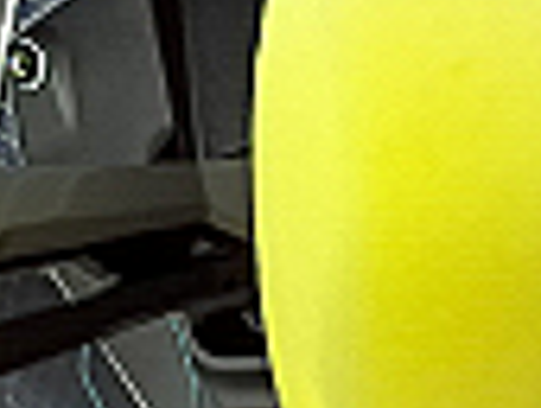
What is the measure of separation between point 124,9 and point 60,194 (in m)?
0.401

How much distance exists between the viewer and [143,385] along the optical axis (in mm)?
570

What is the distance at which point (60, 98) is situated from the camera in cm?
63.8

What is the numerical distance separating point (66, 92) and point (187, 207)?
15.42 inches

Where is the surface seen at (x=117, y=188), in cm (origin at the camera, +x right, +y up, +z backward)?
(-6.9, 0.7, -26.9)

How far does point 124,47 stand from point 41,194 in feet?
1.280

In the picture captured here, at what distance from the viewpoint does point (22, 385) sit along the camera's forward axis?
1147mm

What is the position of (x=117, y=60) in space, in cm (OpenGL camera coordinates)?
(-15.1, 14.3, -59.5)

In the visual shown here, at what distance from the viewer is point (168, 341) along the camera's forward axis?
1.802 ft

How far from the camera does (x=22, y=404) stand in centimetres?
115.6

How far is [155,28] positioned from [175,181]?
31.5 centimetres

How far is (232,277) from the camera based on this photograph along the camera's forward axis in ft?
1.047

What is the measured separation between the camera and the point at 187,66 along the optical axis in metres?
0.586

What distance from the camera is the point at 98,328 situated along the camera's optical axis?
24.7 centimetres
